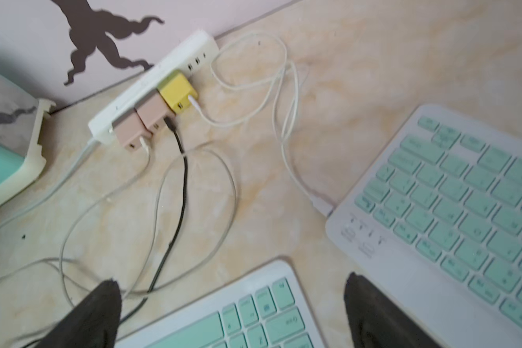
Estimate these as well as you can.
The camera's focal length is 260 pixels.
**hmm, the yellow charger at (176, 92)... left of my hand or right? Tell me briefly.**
Aligning the TCP with the yellow charger at (176, 92) requires a shift to the left.

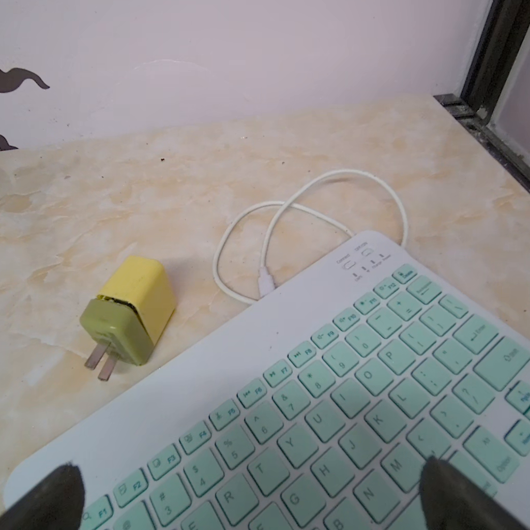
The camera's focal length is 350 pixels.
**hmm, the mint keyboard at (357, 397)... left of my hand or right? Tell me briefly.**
Aligning the TCP with the mint keyboard at (357, 397) requires a shift to the right.

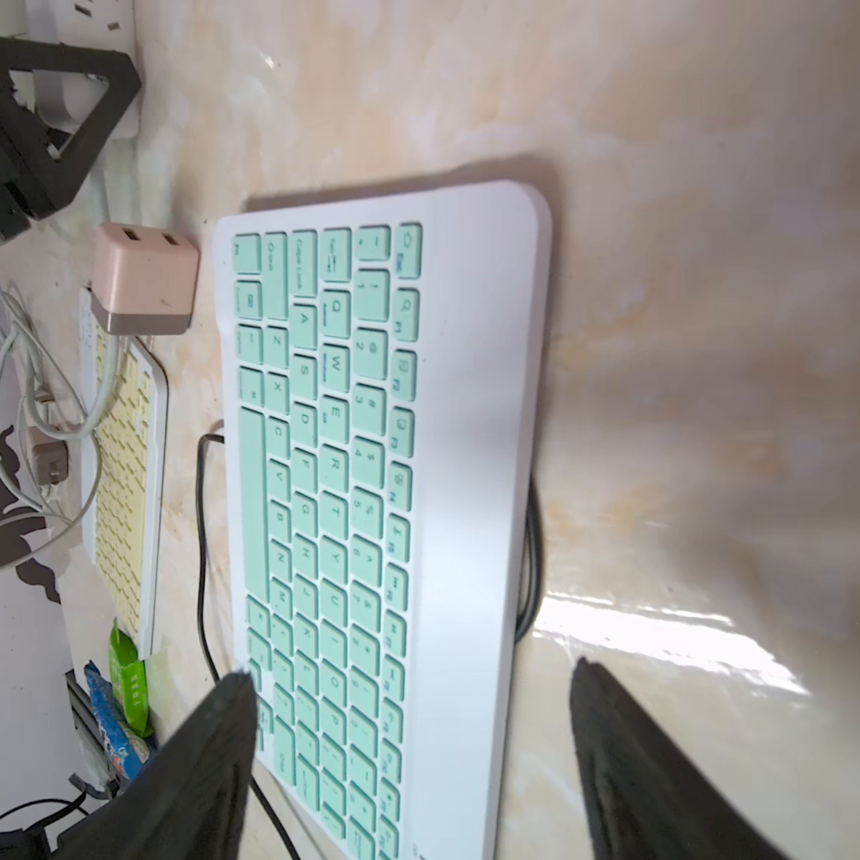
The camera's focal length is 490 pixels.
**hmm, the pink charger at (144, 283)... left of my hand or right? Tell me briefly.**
Aligning the TCP with the pink charger at (144, 283) requires a shift to the left.

